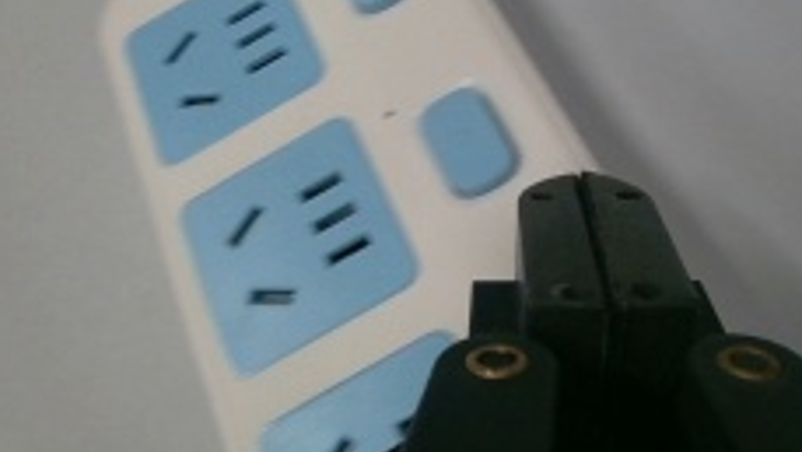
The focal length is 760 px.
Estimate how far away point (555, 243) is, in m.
0.083
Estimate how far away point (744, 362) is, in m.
0.069
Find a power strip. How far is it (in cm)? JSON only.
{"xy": [348, 124], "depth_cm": 12.9}
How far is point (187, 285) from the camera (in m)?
0.126
